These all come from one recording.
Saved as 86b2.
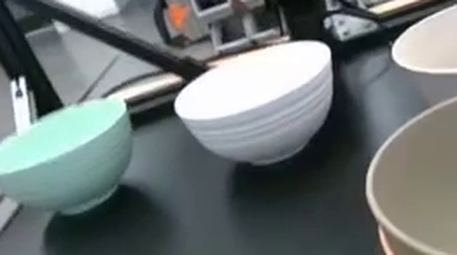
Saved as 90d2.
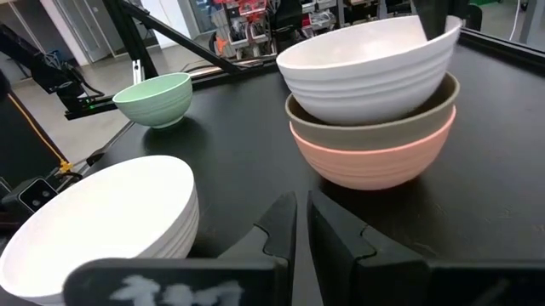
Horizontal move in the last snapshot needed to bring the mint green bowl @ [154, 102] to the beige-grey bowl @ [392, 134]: right.
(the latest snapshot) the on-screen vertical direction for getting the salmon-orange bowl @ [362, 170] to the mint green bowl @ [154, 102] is up
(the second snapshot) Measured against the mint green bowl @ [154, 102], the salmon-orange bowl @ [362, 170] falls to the right in the image.
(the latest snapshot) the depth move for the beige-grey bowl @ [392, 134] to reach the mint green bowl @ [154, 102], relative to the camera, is farther
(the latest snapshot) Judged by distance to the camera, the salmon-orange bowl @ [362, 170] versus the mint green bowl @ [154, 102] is closer.
